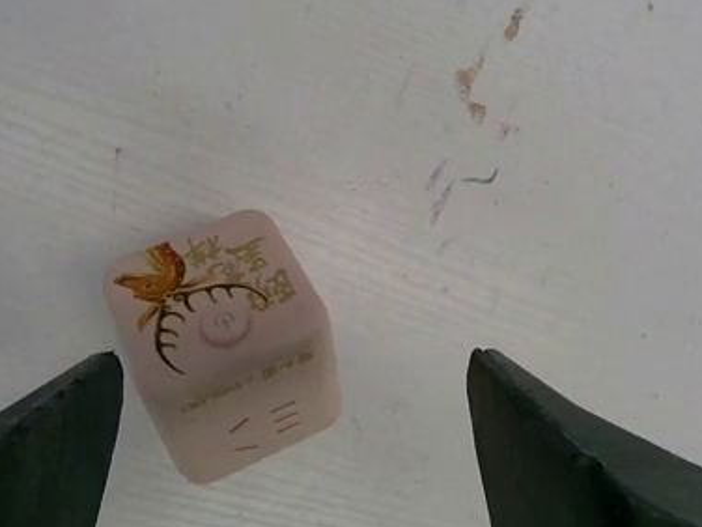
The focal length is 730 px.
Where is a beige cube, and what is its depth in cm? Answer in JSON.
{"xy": [219, 311], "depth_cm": 20.3}
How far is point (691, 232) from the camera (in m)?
0.324
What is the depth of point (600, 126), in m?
0.312
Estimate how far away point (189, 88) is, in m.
0.268
